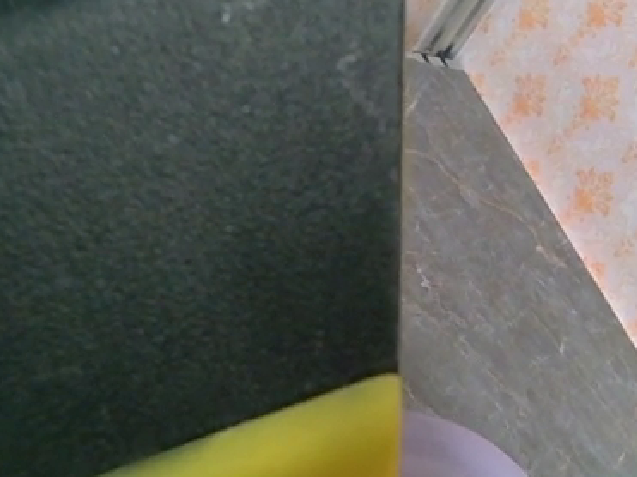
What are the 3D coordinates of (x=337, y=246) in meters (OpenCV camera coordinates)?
(0.002, 0.001, 0.052)

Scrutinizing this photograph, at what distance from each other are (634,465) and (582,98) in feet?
1.255

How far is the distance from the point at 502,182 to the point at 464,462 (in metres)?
0.639

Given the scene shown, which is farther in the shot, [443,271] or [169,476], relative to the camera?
[443,271]

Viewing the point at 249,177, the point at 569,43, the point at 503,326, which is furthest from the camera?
the point at 569,43

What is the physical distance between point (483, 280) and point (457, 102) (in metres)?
0.262

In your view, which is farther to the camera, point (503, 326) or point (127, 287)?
point (503, 326)

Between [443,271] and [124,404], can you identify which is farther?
[443,271]

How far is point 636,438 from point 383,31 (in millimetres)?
570

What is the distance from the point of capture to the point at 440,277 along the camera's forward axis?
0.548m

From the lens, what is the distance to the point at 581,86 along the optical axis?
69.6 centimetres

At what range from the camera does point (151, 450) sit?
0.058 metres

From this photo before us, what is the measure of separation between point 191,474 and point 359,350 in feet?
0.060

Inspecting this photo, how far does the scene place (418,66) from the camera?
2.504ft

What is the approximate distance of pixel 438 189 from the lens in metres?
0.626

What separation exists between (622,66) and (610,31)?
0.040 meters

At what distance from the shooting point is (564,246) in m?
0.660

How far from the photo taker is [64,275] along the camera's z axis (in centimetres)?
5.3

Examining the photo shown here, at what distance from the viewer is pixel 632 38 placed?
2.115 feet

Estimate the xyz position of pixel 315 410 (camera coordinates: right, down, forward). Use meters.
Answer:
(0.000, 0.014, 0.056)

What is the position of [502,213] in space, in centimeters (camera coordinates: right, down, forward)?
(18.0, -2.4, 64.7)

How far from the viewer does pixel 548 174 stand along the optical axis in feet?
2.385

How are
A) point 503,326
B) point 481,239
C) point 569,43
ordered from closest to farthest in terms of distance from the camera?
point 503,326, point 481,239, point 569,43
